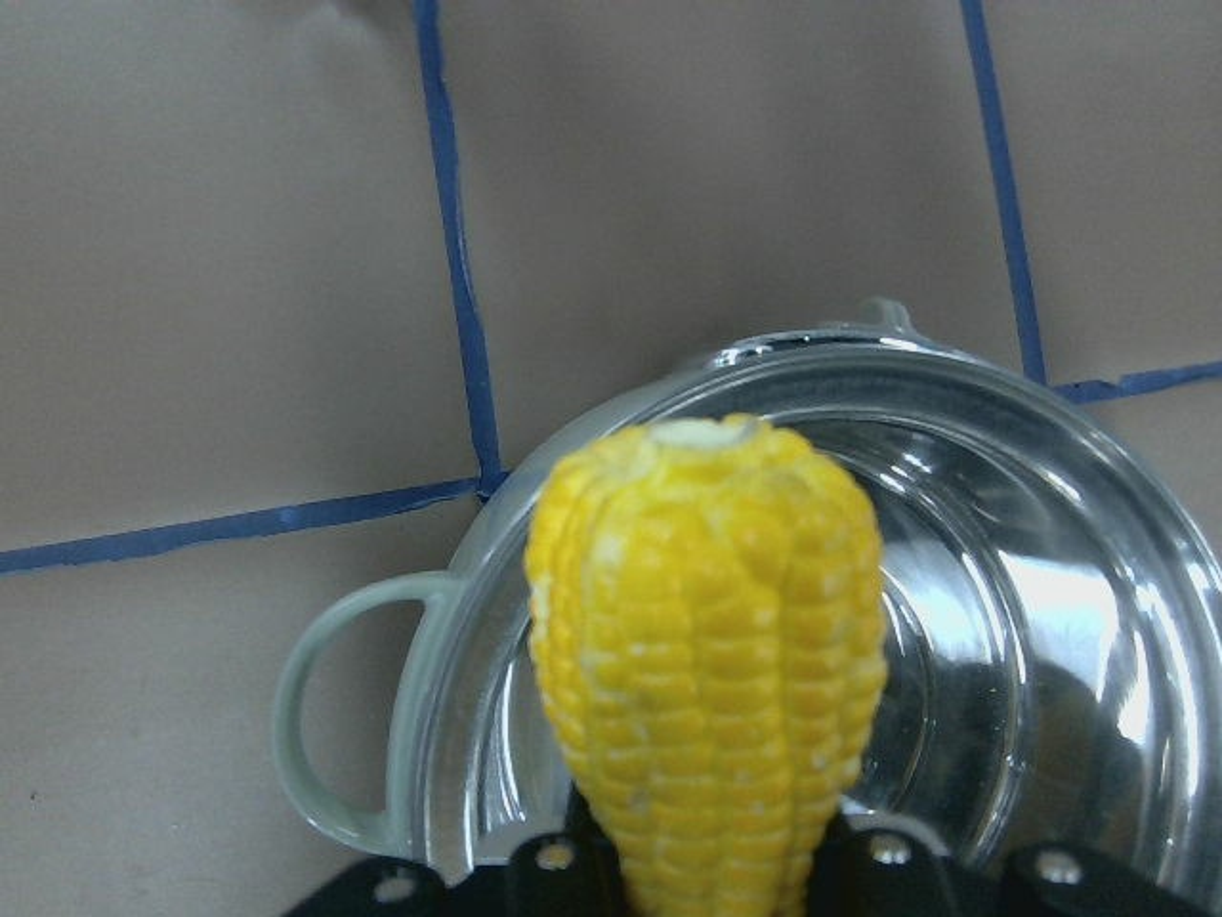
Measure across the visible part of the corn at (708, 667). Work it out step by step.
Actual span ≈ 5.3 cm
Opposite edges: (536, 675), (883, 659)
Span in pixels = √((883 - 536)² + (675 - 659)²) = 347 px
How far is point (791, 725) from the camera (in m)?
0.13
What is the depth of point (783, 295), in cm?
37.6
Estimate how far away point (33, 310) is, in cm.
33.3
